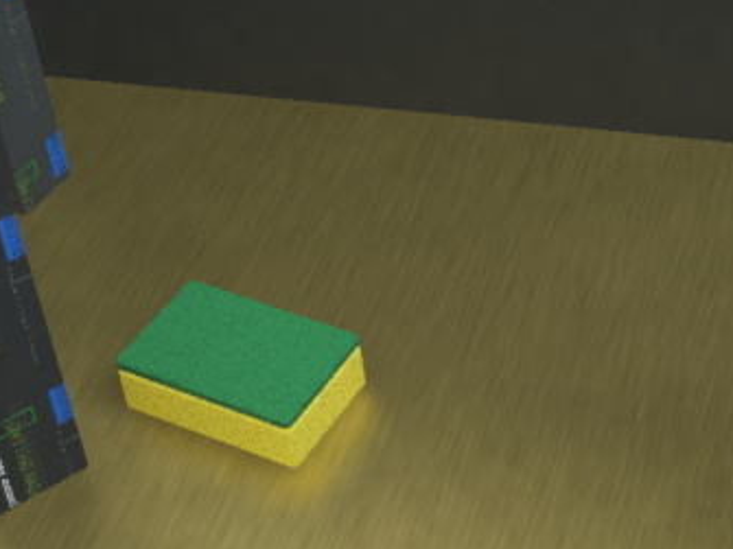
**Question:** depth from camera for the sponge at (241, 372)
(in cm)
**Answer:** 87.9 cm.

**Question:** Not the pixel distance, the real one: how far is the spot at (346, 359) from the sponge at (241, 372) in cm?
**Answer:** 4.9 cm.

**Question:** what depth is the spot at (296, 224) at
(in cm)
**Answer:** 100.7 cm.

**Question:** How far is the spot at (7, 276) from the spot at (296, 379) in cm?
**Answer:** 14.4 cm.

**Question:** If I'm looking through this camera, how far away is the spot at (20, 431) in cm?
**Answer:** 85.4 cm.

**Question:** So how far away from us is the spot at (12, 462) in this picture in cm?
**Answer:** 86.0 cm.

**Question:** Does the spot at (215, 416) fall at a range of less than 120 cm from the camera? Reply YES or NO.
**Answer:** YES.

